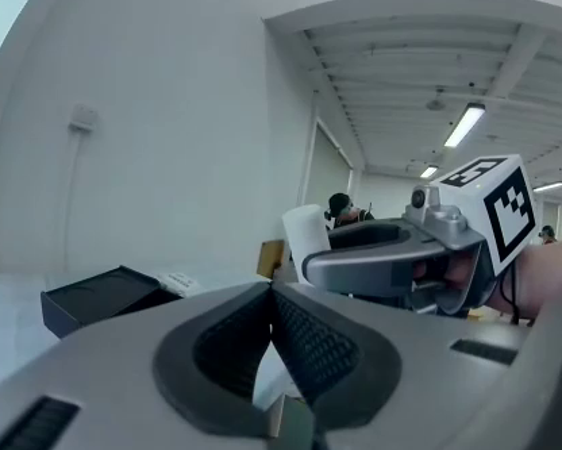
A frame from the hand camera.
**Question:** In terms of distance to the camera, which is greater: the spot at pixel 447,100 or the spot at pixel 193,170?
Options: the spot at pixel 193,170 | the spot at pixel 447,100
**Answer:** the spot at pixel 447,100

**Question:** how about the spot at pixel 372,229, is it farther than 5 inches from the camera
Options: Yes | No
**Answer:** Yes

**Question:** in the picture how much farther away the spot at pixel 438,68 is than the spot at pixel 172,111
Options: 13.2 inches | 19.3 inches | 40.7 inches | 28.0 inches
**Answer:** 28.0 inches

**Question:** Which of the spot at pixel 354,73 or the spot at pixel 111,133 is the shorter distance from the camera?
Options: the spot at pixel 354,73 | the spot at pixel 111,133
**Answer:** the spot at pixel 111,133

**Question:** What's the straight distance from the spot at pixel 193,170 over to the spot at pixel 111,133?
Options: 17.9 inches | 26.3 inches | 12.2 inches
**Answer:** 17.9 inches

